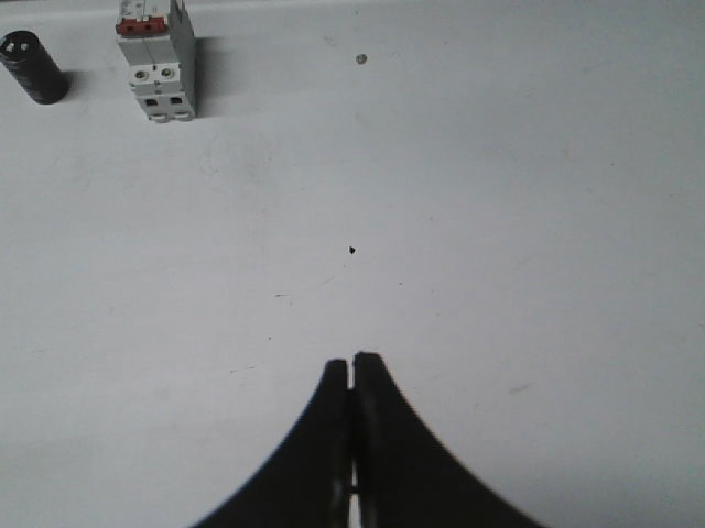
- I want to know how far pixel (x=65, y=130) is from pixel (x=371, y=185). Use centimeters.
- They're about 23.4 centimeters apart.
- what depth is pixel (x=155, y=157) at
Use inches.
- Its depth is about 15.8 inches.
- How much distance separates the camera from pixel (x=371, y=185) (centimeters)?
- It's roughly 39.3 centimeters from the lens.
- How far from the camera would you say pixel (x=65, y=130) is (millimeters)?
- Approximately 410 millimeters.
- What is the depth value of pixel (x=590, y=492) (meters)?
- Close to 0.310 meters.
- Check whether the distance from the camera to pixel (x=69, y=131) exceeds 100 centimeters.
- no
